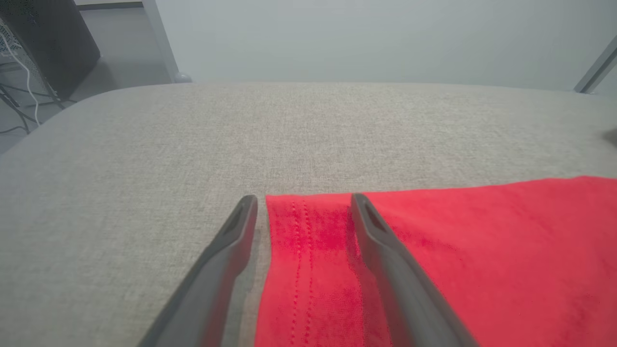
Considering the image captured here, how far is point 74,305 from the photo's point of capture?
10.0 centimetres

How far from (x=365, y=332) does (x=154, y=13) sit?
25.56 inches

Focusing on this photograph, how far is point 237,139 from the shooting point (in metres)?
0.178

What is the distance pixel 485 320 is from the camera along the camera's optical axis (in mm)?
92

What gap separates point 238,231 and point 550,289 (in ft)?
0.449

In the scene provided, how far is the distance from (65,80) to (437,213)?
4.773 feet

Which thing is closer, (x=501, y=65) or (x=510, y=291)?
(x=510, y=291)

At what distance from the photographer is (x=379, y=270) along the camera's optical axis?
75 mm

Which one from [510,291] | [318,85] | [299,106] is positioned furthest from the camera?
[318,85]

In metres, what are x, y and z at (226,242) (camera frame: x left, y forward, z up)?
(0.028, 0.079, -0.020)

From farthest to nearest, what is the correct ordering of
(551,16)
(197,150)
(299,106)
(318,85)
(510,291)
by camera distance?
(551,16) > (318,85) > (299,106) > (197,150) > (510,291)

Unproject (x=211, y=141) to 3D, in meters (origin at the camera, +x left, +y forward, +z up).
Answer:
(0.074, 0.177, 0.032)

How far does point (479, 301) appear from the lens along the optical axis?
0.096 metres

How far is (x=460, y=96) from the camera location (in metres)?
0.237

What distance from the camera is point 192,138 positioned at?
0.594 ft

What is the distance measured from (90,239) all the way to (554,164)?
0.979 feet

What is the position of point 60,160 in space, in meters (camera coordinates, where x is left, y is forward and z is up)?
(0.190, 0.170, 0.018)

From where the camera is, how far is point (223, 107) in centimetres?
21.6

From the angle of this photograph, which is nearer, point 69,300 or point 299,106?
point 69,300

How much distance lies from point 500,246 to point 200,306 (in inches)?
5.19

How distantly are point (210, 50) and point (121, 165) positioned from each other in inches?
18.11

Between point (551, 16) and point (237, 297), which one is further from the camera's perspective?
point (551, 16)

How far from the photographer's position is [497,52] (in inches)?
19.39
